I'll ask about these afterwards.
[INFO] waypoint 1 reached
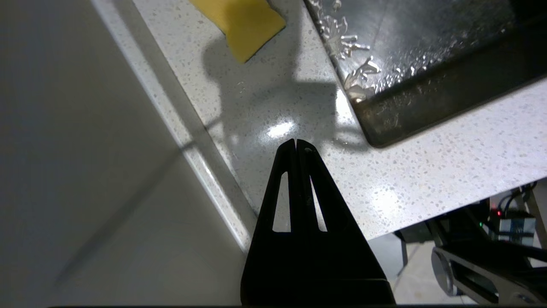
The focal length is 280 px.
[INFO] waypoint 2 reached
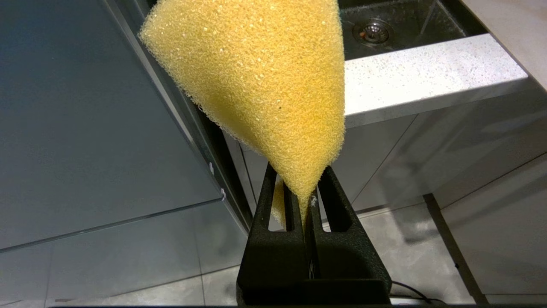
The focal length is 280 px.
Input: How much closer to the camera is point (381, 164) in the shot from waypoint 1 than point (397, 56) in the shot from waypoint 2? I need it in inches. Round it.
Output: 5 in
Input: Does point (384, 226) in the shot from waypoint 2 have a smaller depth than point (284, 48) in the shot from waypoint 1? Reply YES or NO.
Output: NO
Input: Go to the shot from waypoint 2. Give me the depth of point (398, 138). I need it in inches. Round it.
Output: 21 in
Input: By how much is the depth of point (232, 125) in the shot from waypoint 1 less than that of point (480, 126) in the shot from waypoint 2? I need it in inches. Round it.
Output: 10 in
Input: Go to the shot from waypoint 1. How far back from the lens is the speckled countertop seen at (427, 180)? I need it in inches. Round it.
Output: 12 in
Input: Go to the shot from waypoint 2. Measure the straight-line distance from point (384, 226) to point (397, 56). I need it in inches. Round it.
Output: 34 in
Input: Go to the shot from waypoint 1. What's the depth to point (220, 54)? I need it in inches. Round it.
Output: 12 in
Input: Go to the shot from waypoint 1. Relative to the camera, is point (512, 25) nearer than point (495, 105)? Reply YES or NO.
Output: NO
